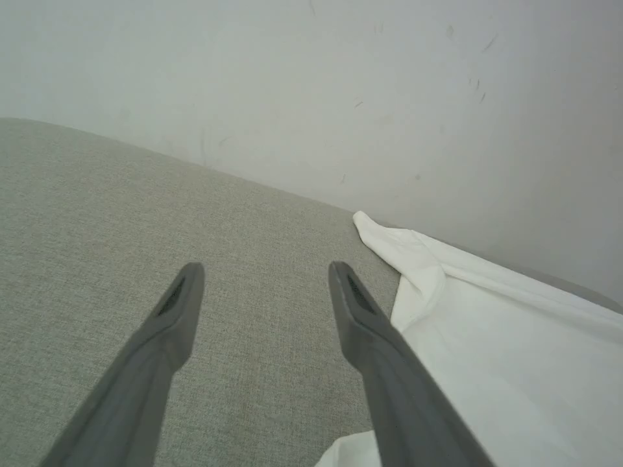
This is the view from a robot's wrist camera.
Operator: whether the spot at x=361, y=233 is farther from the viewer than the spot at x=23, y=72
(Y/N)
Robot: N
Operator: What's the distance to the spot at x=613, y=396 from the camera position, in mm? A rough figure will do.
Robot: approx. 292 millimetres
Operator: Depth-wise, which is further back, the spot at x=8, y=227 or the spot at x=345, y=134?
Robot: the spot at x=345, y=134
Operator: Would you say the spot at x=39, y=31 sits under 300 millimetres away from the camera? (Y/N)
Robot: N
